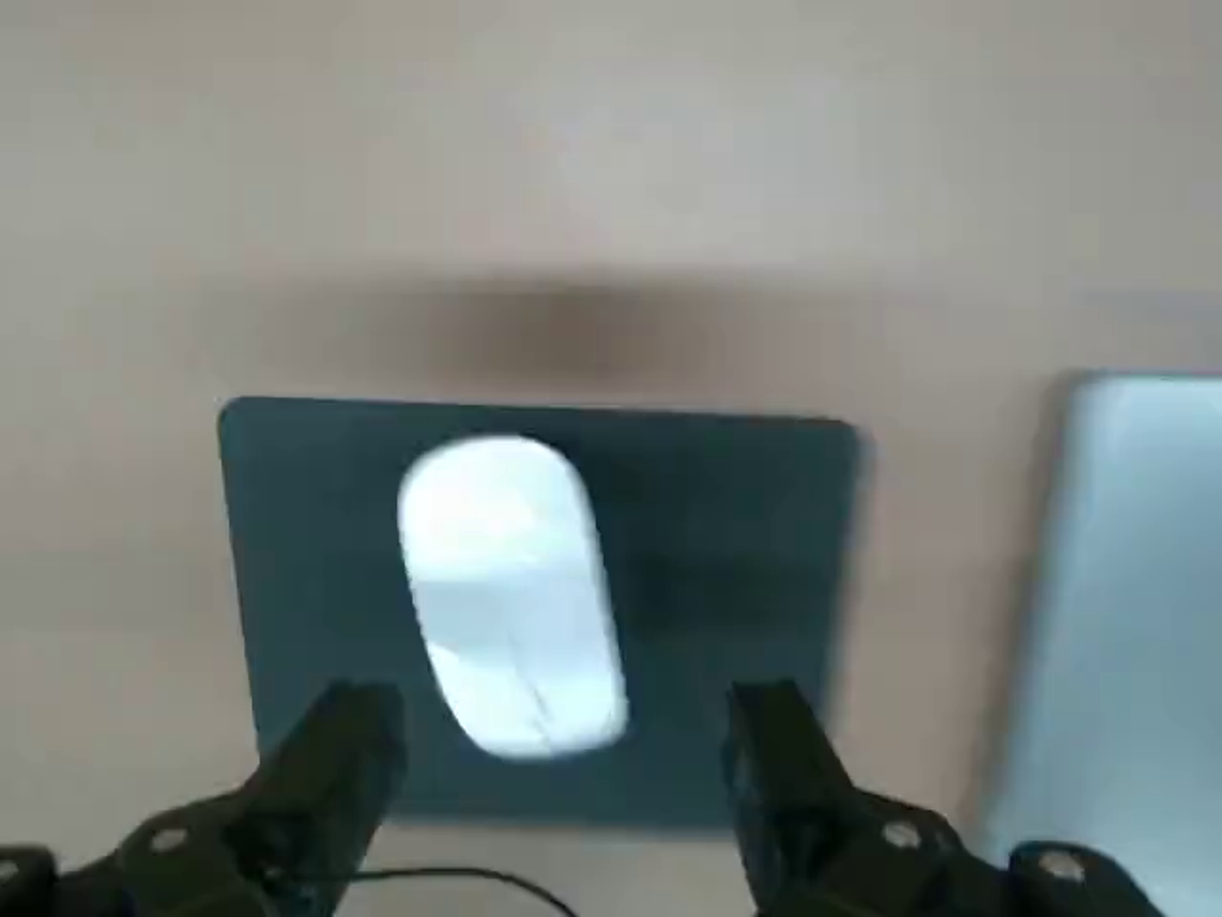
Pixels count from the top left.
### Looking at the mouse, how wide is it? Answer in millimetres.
58mm

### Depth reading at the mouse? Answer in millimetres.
223mm

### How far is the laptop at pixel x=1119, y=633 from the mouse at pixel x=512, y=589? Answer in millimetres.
199mm

